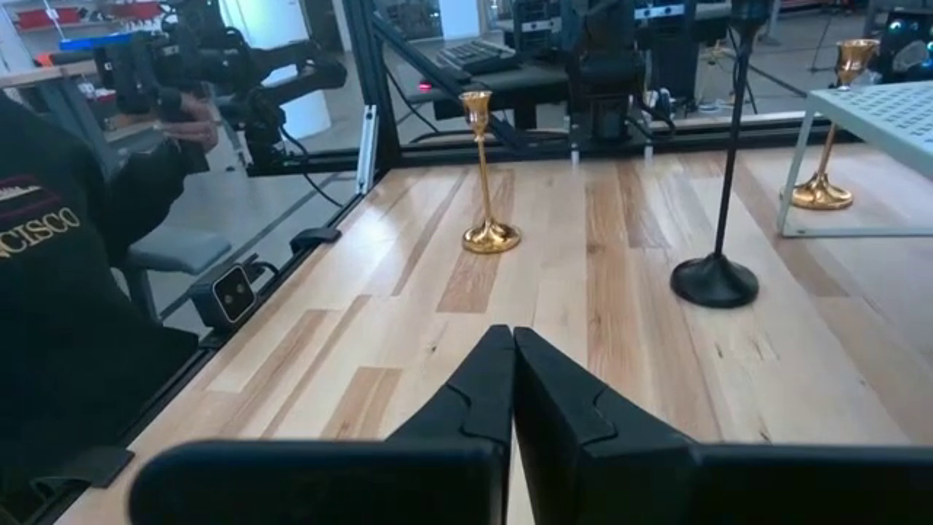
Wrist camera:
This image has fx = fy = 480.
Depth-wise, along the approach, the gold stem at (484, 175) lies in front of the fingers by 406 millimetres.
Looking down the gripper's axis, the fingertips are behind the gold candle stick holder at (493, 238) by 402 millimetres.
